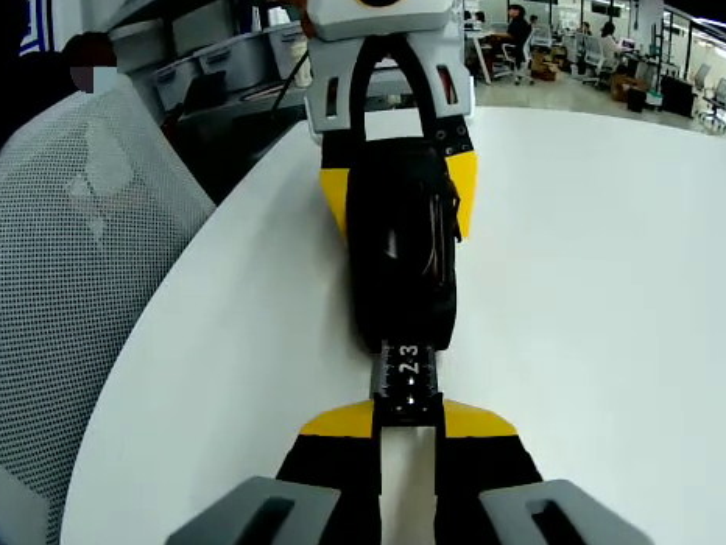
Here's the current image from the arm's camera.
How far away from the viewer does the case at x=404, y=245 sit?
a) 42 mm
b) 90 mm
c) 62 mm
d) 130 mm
d) 130 mm
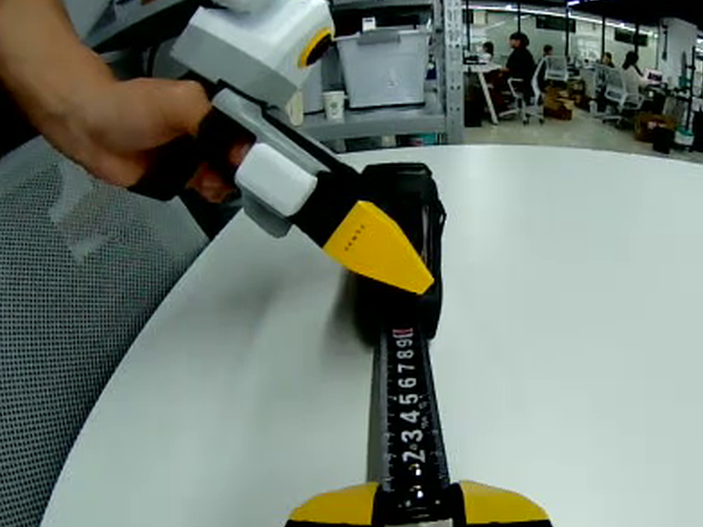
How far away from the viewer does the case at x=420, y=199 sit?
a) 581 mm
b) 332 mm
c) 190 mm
c) 190 mm
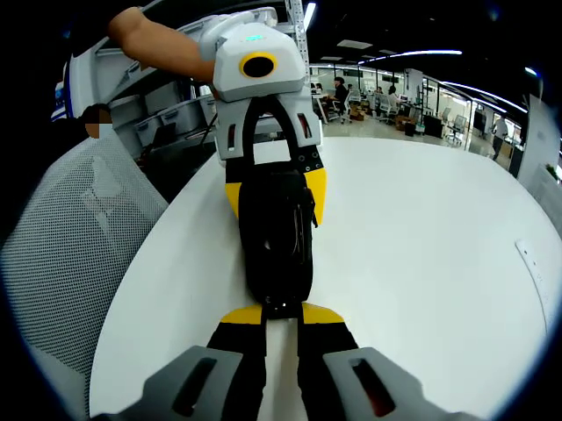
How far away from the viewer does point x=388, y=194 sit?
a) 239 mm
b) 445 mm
a) 239 mm
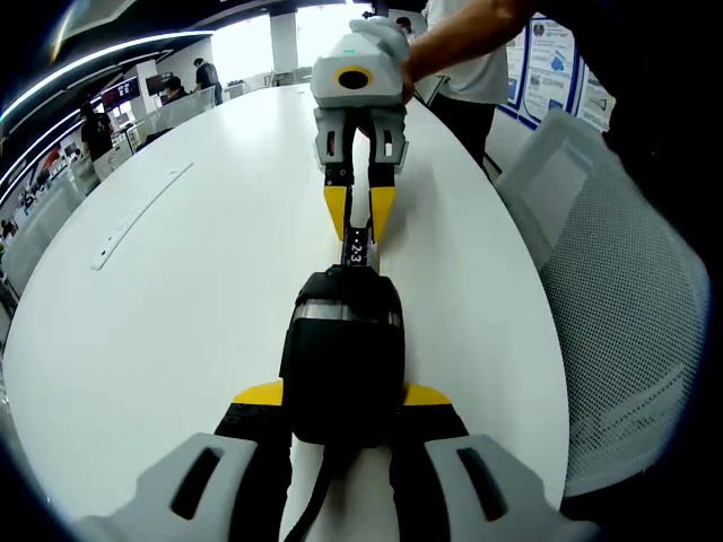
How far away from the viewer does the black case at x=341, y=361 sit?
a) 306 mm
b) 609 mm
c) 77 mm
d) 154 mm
c) 77 mm
